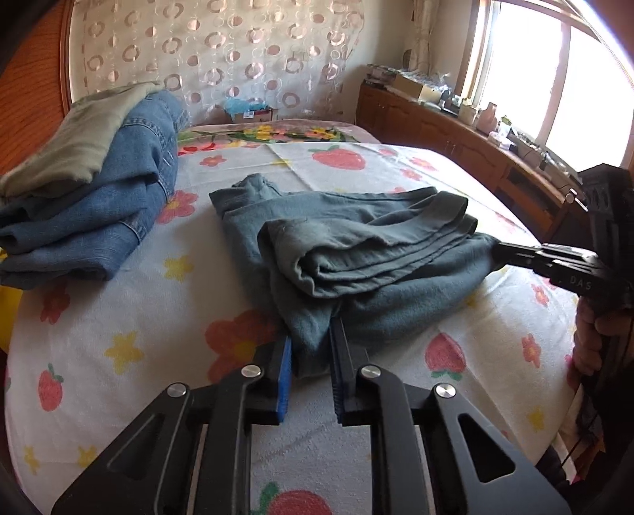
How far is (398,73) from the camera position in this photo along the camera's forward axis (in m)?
1.384

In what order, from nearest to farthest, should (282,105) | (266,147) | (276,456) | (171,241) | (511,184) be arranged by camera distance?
(276,456) → (171,241) → (266,147) → (511,184) → (282,105)

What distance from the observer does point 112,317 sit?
0.127 m

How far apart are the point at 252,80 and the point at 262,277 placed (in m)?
1.990

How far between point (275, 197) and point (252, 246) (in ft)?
0.229

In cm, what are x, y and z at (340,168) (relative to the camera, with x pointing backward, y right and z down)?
(-29.4, 3.8, -12.5)

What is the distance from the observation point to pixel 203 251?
177 mm

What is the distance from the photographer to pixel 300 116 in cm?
177.0

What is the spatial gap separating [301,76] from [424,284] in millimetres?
2066

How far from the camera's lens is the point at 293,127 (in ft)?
3.809

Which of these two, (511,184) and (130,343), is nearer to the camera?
(130,343)

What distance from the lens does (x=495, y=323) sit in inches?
6.33

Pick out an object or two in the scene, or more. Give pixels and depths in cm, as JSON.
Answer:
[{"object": "grey-green pants", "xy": [357, 254], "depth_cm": 13.0}]

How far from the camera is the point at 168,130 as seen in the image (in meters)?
0.177

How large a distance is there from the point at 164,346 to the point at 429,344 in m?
0.168

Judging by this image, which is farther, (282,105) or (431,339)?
(282,105)

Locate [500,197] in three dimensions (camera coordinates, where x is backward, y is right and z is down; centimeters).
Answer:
(-102.3, 105.3, -38.9)

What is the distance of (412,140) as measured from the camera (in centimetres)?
148.7
